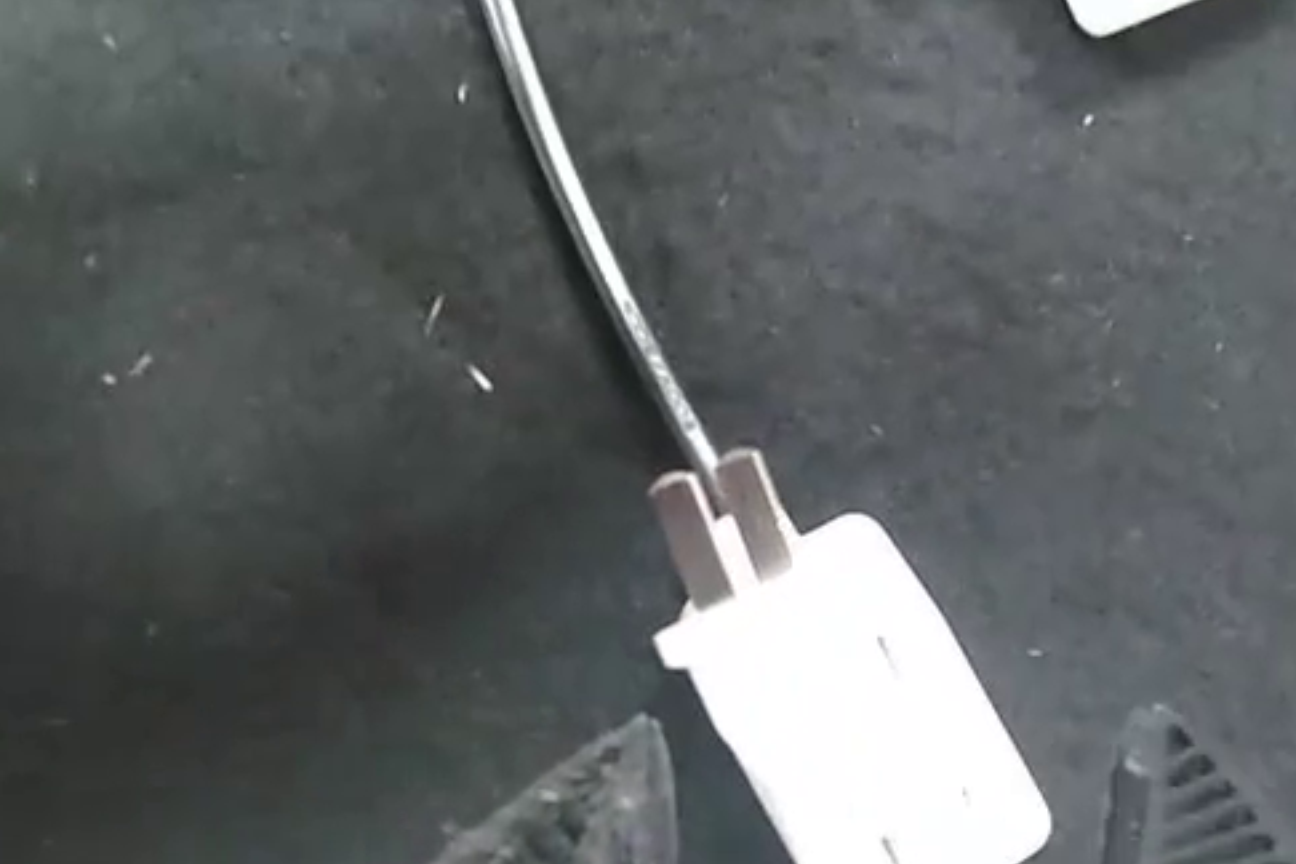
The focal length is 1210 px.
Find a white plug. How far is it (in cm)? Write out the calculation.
Position in the image: (862, 726)
Edges: (729, 743), (939, 611)
Size in the image = sqrt((939 - 729)^2 + (743 - 611)^2) = 248 px
Physical size ≈ 3.2 cm
Depth = focal length * physical size / size in the image = 1210 * 3.2 / 248 = 15.6 cm
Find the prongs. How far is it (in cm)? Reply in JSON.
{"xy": [758, 516], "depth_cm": 14.5}
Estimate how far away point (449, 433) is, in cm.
15.6
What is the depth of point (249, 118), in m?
0.15
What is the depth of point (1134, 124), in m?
0.18
